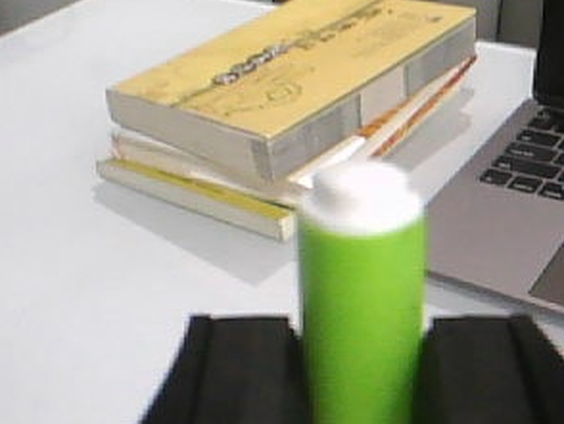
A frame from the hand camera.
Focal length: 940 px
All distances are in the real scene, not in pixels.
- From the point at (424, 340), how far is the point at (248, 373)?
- 2.3 centimetres
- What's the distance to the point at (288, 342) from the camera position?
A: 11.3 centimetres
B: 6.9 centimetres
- A
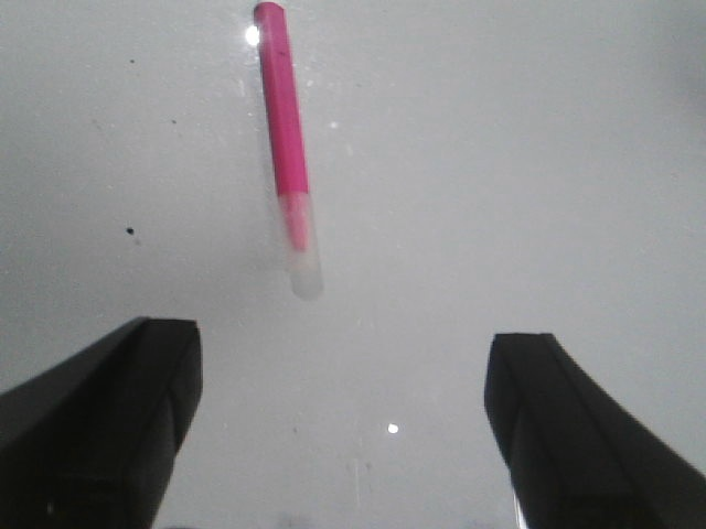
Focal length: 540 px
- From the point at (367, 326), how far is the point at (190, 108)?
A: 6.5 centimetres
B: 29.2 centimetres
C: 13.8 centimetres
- C
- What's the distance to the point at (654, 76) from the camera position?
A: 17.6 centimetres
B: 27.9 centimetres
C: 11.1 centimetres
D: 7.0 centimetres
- B
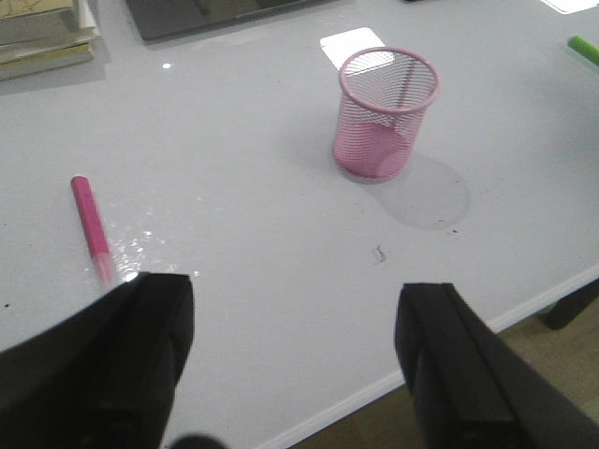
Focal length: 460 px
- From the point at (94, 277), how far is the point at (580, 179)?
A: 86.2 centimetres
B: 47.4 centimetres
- B
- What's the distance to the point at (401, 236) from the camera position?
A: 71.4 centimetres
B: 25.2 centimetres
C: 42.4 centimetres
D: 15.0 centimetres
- C
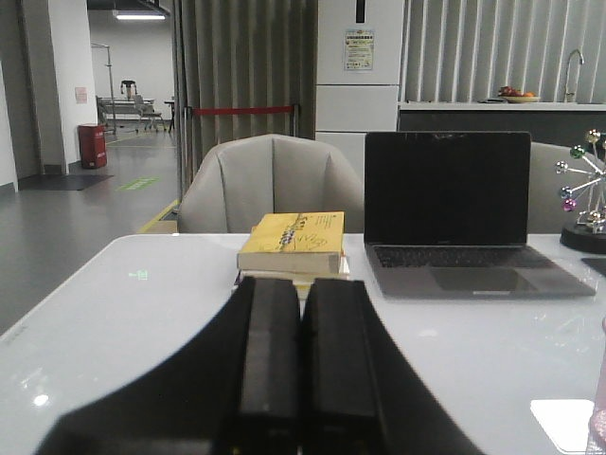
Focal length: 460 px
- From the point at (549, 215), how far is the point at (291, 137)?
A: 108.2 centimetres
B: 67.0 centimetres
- B
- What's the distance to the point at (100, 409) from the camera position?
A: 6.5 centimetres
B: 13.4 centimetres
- A
